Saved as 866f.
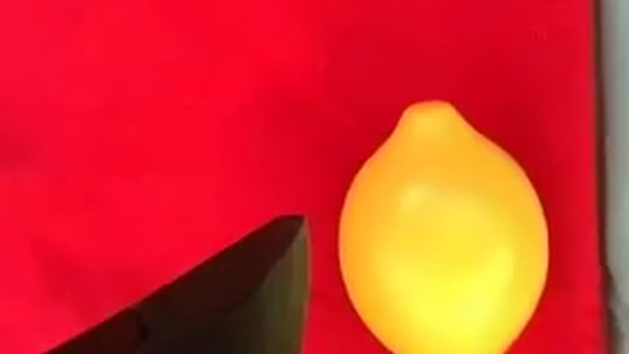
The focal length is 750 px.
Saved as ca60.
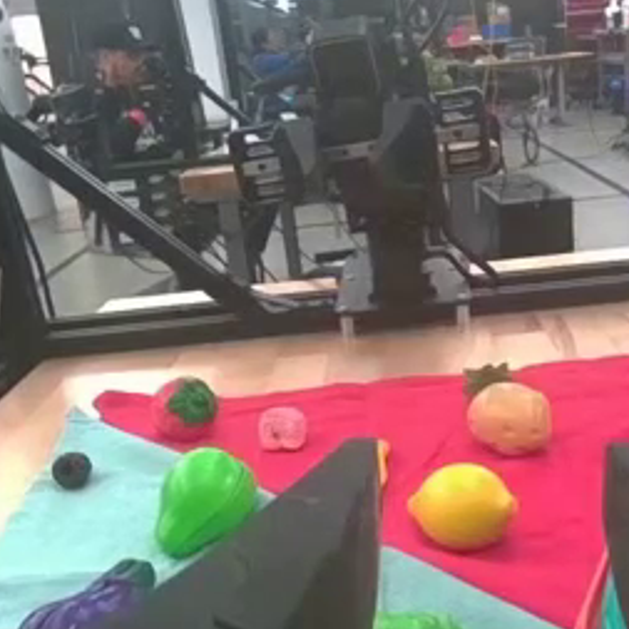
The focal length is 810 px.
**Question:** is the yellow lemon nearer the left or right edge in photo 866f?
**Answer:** Right.

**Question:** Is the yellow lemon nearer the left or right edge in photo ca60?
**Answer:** Right.

